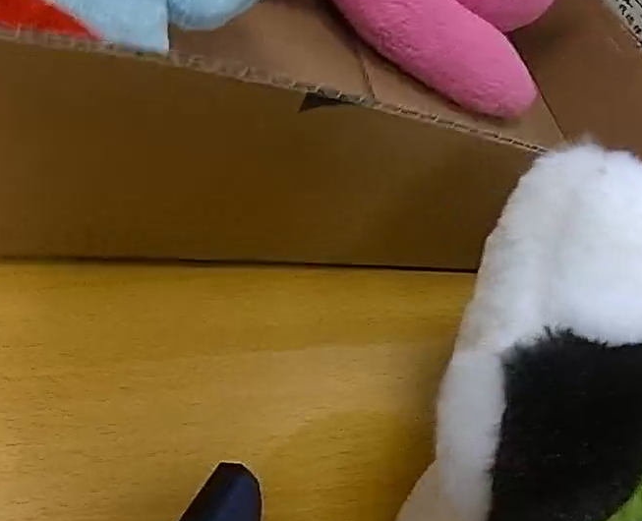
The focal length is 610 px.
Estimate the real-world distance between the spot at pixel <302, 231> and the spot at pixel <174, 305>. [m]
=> Taking depth into account, the spot at pixel <302, 231> and the spot at pixel <174, 305> are 0.048m apart.
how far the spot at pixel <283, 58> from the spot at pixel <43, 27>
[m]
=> The Euclidean distance from the spot at pixel <283, 58> to the spot at pixel <43, 27> measures 0.157m.
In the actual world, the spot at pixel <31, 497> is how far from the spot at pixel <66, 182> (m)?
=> distance from the spot at pixel <31, 497> to the spot at pixel <66, 182> is roughly 0.081m
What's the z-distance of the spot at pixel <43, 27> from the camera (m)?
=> Seen from the camera, the spot at pixel <43, 27> lies at a depth of 0.118m.
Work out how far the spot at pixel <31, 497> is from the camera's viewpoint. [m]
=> In camera coordinates, the spot at pixel <31, 497> has a depth of 0.139m.
